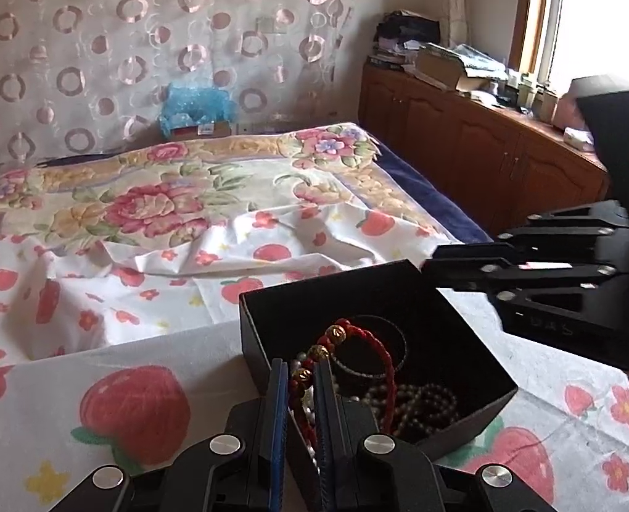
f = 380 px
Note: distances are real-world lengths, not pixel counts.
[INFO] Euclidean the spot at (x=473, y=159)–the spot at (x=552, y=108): 0.46 meters
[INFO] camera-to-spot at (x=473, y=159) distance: 1.52 meters
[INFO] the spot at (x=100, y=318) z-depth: 0.50 meters
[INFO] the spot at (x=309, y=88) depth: 1.97 meters
